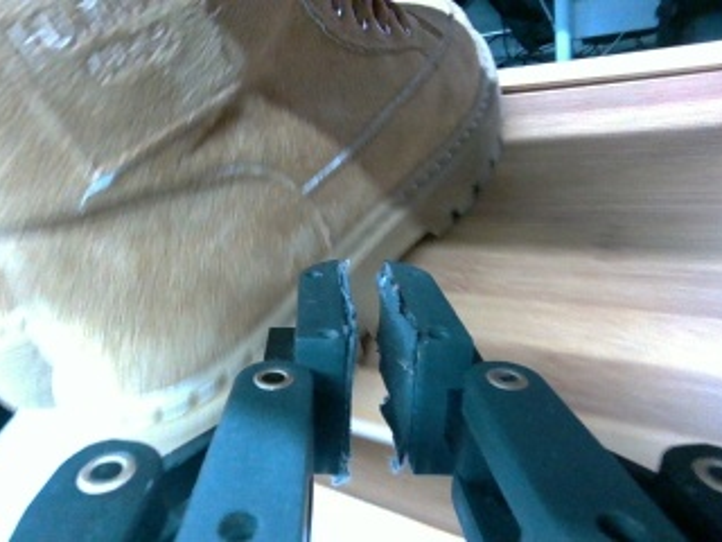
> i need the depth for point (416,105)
Maybe 19.1 centimetres.
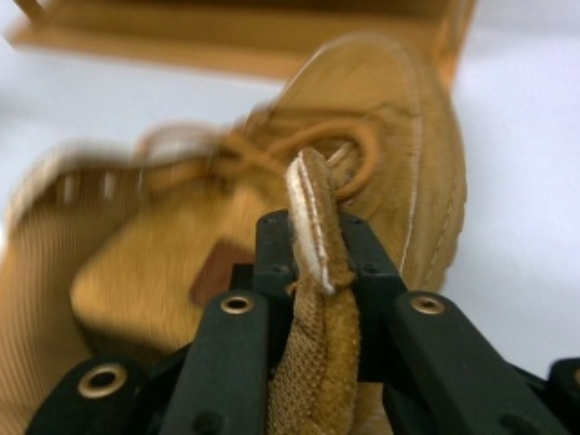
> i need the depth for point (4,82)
Maybe 38.7 centimetres.
